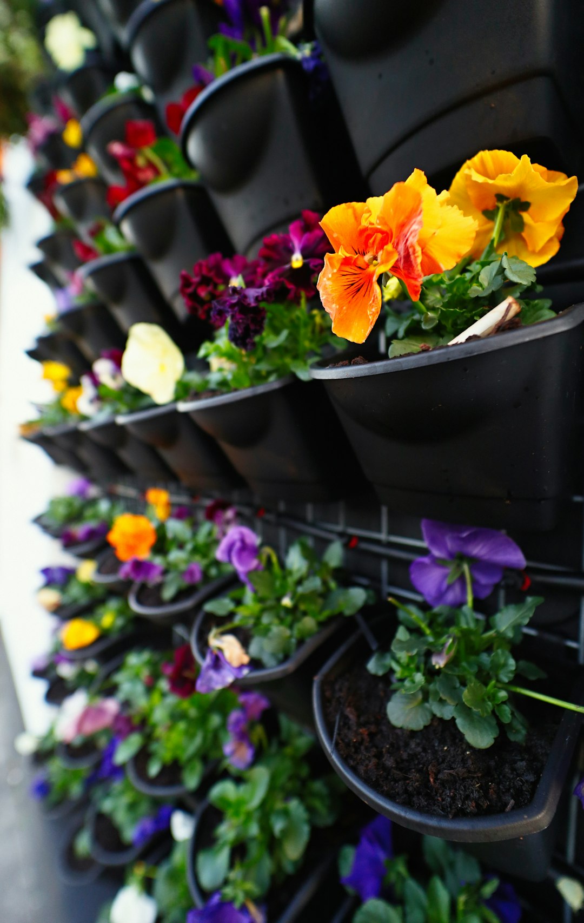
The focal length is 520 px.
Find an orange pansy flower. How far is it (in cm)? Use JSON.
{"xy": [387, 248], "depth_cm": 21.0}
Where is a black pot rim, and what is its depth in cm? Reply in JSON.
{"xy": [270, 670], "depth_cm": 32.2}
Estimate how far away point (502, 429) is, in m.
0.222
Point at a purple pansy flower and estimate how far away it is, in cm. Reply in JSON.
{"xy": [451, 558], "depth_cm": 30.4}
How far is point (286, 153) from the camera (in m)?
0.300
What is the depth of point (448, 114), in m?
0.232
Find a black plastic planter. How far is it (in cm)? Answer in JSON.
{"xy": [257, 149], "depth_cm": 30.3}
